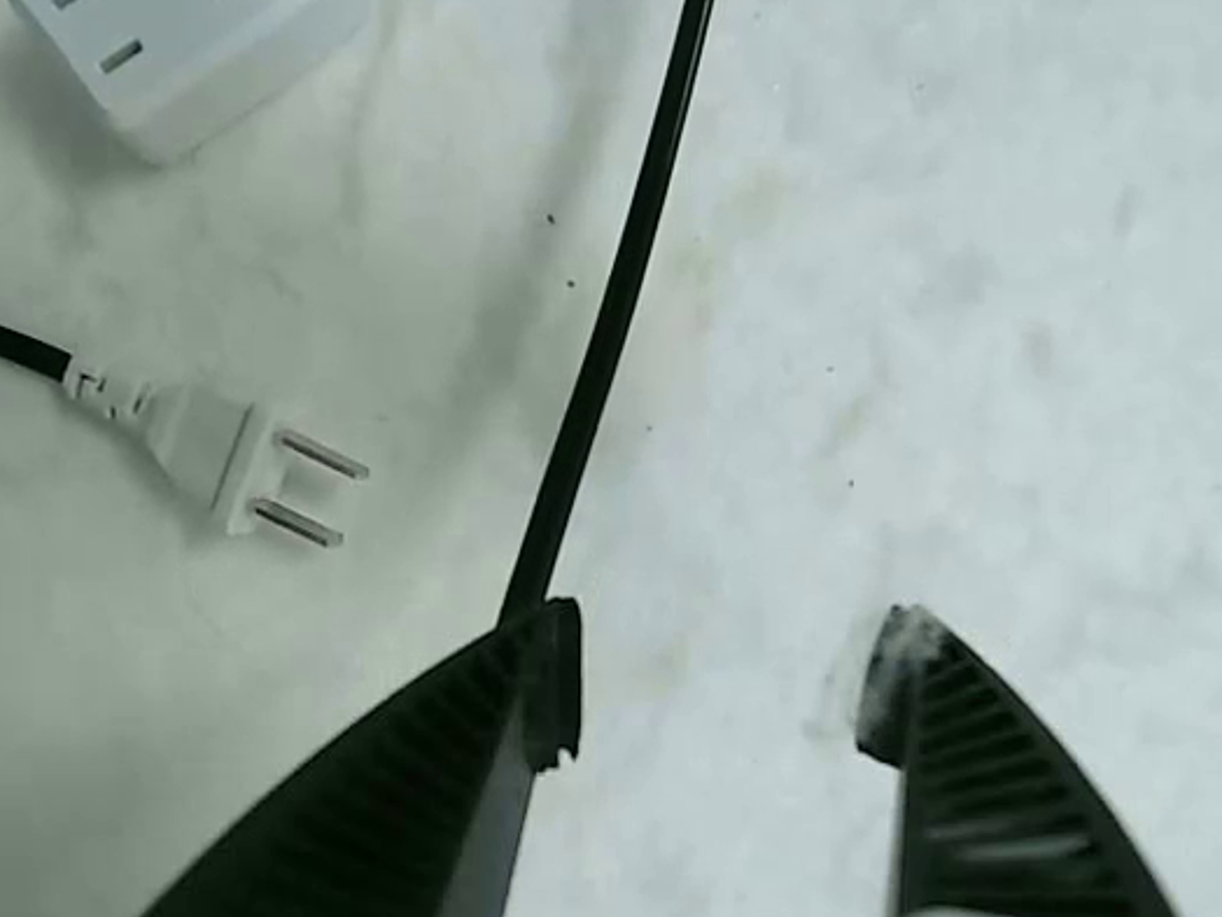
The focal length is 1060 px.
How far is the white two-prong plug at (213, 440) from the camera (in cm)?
18.2
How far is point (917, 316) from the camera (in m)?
0.189
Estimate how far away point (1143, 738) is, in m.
0.190
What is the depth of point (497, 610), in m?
0.187
